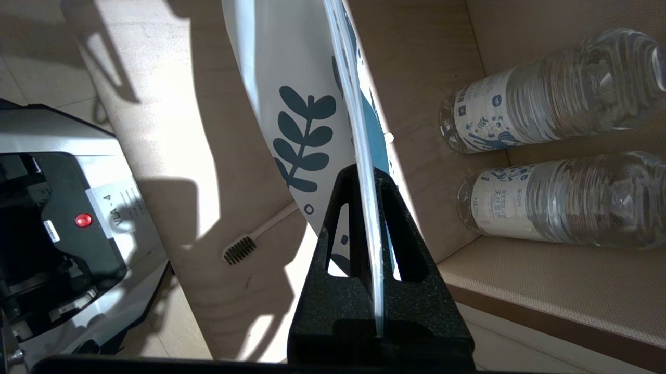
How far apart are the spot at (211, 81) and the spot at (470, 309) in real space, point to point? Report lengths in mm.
272 mm

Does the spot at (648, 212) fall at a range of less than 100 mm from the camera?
No

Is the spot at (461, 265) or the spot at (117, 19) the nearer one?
The spot at (117, 19)

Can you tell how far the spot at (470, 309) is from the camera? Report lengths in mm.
277 mm

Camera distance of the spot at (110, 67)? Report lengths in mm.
225 mm

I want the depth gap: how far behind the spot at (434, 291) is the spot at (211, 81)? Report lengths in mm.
171 mm

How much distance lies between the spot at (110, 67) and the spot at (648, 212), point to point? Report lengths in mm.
373 mm

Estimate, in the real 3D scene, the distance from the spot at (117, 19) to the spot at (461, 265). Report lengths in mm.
336 mm

